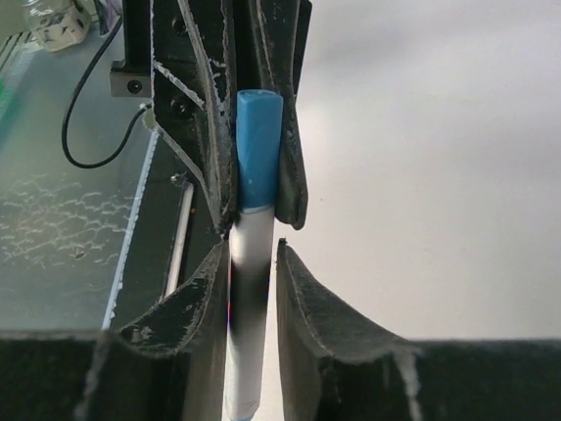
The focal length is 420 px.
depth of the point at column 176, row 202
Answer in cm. 50 cm
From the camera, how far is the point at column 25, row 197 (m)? 0.58 m
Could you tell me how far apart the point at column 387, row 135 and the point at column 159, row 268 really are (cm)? 29 cm
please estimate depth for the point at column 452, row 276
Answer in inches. 15 in
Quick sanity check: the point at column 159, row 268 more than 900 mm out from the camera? no
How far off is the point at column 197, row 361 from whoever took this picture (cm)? 7 cm
